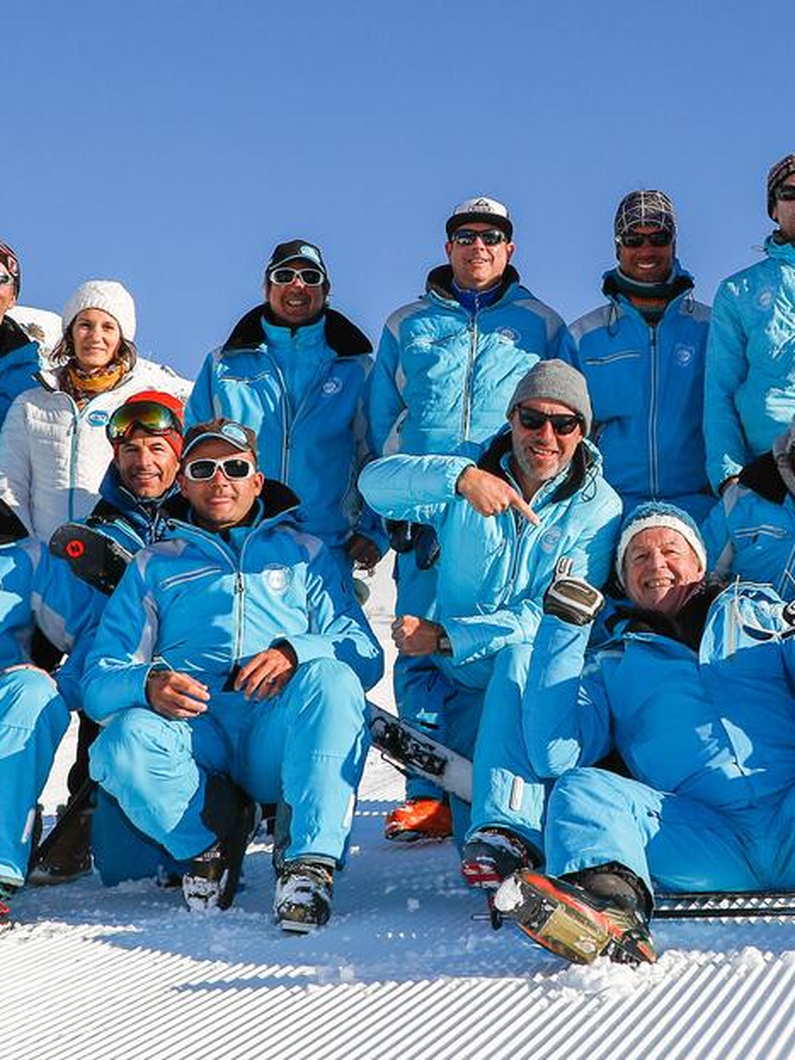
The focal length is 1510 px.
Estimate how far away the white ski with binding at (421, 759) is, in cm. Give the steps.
Edges: (369, 725), (472, 788)
Actual size: about 37.8 cm
Size in the image = sqrt((472 - 369)^2 + (788 - 725)^2) = 121 px
Depth = focal length * actual size / size in the image = 1510 * 37.8 / 121 = 471.7 cm
